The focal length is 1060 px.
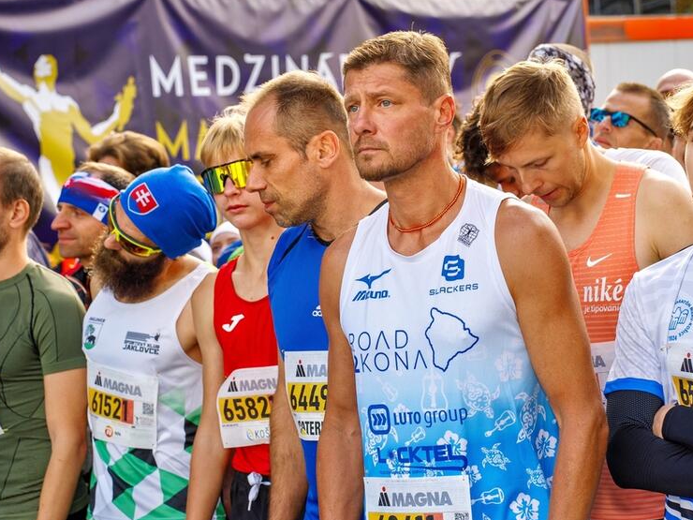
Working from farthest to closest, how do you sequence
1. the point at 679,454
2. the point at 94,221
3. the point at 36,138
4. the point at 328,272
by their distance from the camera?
the point at 36,138
the point at 94,221
the point at 328,272
the point at 679,454

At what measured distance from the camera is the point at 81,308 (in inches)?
177

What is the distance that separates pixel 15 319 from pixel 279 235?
1.20 m

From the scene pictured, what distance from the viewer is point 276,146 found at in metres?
3.41

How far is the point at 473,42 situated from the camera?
7.98m

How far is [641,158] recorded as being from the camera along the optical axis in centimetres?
370

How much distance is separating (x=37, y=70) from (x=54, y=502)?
3.11 metres

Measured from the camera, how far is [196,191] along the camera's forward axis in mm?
4169

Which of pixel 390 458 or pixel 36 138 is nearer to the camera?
pixel 390 458

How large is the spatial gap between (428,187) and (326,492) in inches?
36.2

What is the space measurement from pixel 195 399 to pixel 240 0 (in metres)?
3.84

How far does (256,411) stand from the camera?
3806 mm

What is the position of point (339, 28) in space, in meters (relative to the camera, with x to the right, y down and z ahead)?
(-0.05, -1.63, 7.47)

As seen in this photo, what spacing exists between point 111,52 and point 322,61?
1.46m

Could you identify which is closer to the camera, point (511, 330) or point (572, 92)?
point (511, 330)

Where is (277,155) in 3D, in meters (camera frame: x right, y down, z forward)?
(-0.22, -0.34, 3.41)

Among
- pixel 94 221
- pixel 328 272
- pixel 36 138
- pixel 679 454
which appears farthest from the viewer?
pixel 36 138

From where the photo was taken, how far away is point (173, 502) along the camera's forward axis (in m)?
4.05

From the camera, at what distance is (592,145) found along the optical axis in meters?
3.50

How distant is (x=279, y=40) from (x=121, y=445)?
386cm

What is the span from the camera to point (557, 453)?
2624 mm

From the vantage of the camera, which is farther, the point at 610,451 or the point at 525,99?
the point at 525,99

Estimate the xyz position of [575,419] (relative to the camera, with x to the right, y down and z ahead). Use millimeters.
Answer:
(570, 397, 2611)
